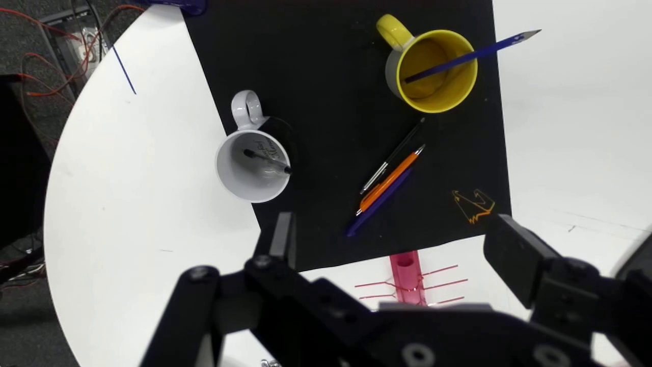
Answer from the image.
Question: Please tell me the depth of the surface at 113,99 as seen from the camera.
Answer: It's roughly 19.1 inches from the lens.

Question: How far into the scene is the surface at 440,114, counting from the camera?
Answer: The surface at 440,114 sits about 18.4 inches away.

Question: What's the straight distance from the surface at 440,114 over to the surface at 365,204?
Answer: Estimated: 6.3 inches.

